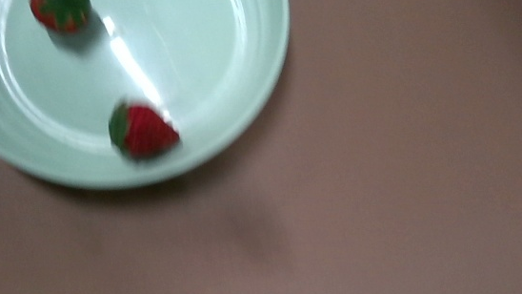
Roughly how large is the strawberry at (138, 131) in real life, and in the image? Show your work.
Real span ~ 3.2 cm
Endpoints: (114, 109), (160, 152)
Span in pixels = sqrt((160 - 114)**2 + (152 - 109)**2) = 63 px
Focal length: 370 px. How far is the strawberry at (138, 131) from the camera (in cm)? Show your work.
Distance = focal length * real span / span in pixels = 370 * 3.2 / 63 = 18.8 cm
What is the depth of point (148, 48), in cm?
22.2
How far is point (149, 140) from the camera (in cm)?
19.4
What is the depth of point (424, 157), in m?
0.232
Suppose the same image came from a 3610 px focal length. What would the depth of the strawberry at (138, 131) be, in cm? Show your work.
Distance = focal length * real span / span in pixels = 3610 * 3.2 / 63 = 183.4 cm
